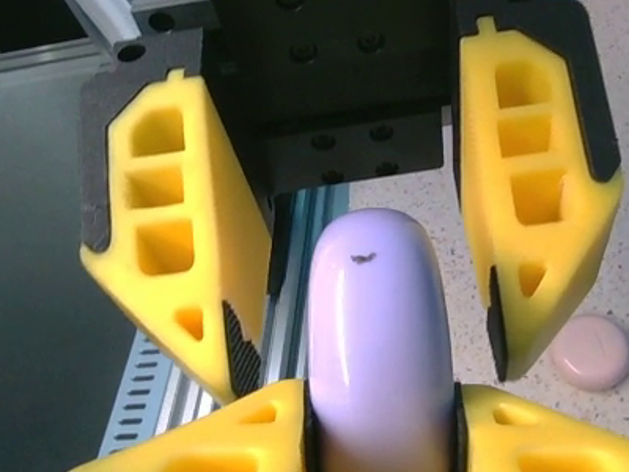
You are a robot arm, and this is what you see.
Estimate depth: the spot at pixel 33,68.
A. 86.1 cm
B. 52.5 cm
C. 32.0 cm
A
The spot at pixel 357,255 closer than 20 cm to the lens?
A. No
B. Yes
B
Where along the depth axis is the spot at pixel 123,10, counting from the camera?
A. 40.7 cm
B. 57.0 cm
A
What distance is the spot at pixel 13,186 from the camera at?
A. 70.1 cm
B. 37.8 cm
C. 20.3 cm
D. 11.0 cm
A
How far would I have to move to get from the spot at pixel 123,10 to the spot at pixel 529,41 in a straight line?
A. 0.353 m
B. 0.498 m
A
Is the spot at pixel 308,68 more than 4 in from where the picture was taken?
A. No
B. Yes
B
